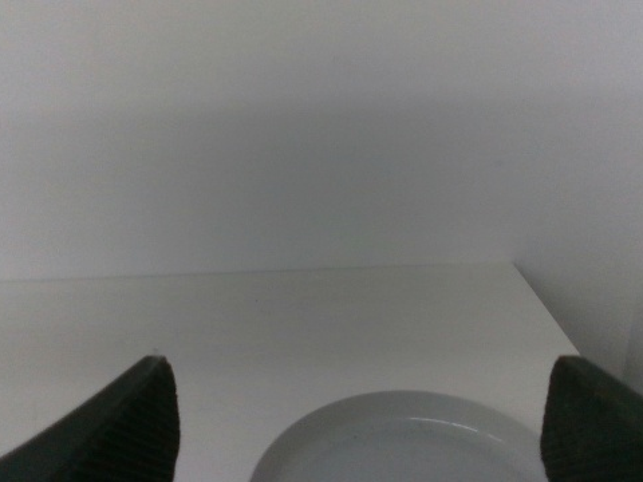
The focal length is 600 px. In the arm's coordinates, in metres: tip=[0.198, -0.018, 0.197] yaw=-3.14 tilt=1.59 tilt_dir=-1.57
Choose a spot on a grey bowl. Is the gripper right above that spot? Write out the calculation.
Grey bowl: pixel (403, 435)
Where the gripper would land: below the image
Error right in the image ≈ 0.034 m
Error up in the image ≈ 0.236 m
Image right, in the arm's axes = (cos(yaw), sin(yaw)) = (cos(-3.14), sin(-3.14)) = (-1.000, -0.002)
Image up, in the arm's axes = (-sin(yaw), cos(yaw)) = (0.002, -1.000)
Move = error right · image right + error up · image up = 0.034 · (-1.000, -0.002) + 0.236 · (0.002, -1.000) = (-0.034, -0.236) m
Goal = tip + move = (0.198, -0.018) + (-0.034, -0.236) = (0.164, -0.254) m
Length of the move = √((-0.034)² + (-0.236)²) = 0.238 m
Lined up (within 0.02 m)? 0.238 ≥ 0.02, so no
